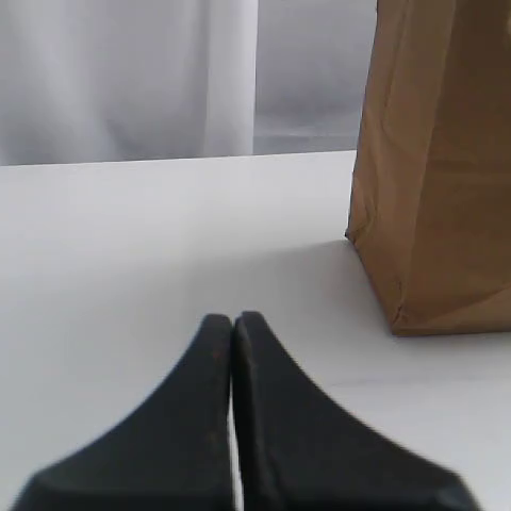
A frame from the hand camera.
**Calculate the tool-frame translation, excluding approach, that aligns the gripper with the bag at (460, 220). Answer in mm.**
Right 141 millimetres / down 35 millimetres

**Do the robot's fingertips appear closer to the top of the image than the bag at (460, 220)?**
No

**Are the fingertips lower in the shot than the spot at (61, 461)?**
No

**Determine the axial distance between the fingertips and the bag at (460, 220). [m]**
0.205 metres

